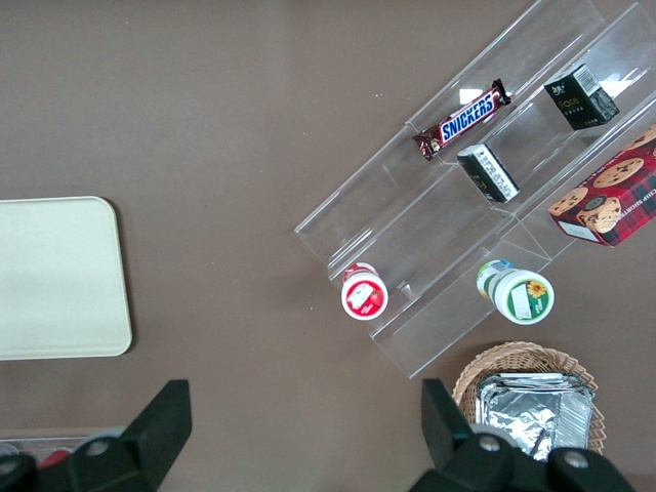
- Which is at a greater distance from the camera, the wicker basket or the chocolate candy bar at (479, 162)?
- The wicker basket
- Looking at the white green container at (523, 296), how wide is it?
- 47 millimeters
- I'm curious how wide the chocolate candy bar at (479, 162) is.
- 37 millimeters
